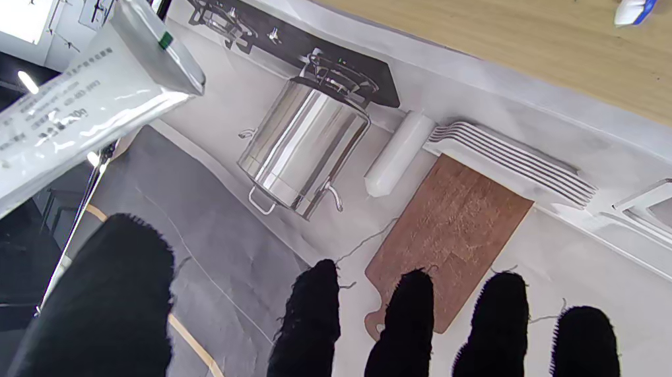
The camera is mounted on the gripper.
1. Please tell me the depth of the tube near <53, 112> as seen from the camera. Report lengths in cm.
17 cm
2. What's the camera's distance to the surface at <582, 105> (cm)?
46 cm
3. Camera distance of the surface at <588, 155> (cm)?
46 cm
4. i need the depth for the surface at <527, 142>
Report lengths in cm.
50 cm
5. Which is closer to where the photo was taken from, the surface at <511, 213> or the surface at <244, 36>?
the surface at <511, 213>
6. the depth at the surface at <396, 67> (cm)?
64 cm
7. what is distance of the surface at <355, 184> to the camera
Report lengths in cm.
68 cm
